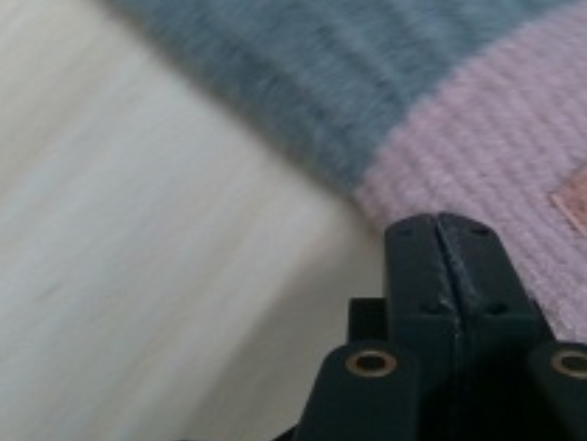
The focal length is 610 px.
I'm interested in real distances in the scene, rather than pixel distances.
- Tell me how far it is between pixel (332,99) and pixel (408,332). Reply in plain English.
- In the real scene, pixel (332,99) and pixel (408,332) are separated by 0.061 m, point to point.
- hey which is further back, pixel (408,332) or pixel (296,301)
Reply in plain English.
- Comparing pixel (296,301) and pixel (408,332), the more distant object is pixel (296,301).
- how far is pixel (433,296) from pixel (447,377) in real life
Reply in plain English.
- In the real scene, pixel (447,377) and pixel (433,296) are separated by 0.011 m, point to point.
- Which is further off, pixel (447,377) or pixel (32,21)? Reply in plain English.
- Of pixel (447,377) and pixel (32,21), the one farther from the camera is pixel (32,21).
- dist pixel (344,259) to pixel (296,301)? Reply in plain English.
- Pixel (344,259) and pixel (296,301) are 0.012 m apart.
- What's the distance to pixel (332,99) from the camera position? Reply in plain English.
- The distance from the camera to pixel (332,99) is 0.123 m.
